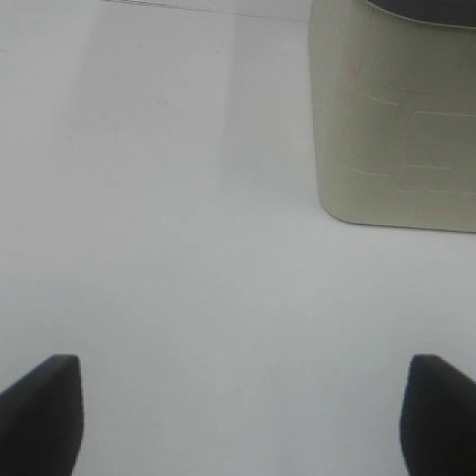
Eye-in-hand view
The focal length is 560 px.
Point to the beige bin, then give the depth in inches.
(451, 124), 13.1 inches
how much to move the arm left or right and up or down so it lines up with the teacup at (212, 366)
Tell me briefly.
I can't find the teacup in this picture.
